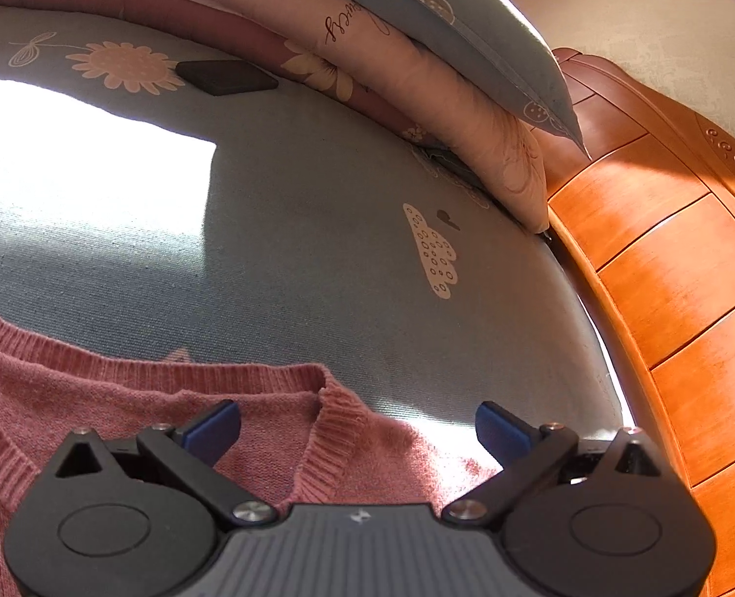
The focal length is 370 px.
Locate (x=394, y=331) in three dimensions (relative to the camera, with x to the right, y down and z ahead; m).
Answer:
(0.020, 0.024, 0.264)

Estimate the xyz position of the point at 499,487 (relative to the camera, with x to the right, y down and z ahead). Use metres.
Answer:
(0.028, 0.040, 0.067)

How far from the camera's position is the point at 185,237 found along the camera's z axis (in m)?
0.198

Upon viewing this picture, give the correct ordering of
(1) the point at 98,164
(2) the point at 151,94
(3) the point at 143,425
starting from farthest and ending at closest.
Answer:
1. (2) the point at 151,94
2. (1) the point at 98,164
3. (3) the point at 143,425

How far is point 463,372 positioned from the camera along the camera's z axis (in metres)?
0.285

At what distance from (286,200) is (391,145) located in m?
0.332

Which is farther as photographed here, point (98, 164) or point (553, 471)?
point (98, 164)

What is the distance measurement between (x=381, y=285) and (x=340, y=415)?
0.136 meters

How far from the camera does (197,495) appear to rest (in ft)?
0.207

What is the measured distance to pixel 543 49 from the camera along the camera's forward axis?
1.609 ft

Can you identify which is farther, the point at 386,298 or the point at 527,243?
the point at 527,243

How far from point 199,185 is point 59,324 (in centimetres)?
14.3

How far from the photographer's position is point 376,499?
164mm

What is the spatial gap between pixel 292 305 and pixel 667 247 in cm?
80.2

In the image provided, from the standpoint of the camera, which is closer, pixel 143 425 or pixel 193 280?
pixel 143 425

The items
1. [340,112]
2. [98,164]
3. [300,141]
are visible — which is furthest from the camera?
[340,112]

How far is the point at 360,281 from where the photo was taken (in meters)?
0.275

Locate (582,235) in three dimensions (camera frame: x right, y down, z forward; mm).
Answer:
(523, -160, 771)

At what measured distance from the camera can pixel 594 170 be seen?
0.786 metres

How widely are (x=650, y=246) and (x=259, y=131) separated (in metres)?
0.792

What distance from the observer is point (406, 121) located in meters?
0.590

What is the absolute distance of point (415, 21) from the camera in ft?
1.407

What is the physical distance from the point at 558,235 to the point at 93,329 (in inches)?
36.23
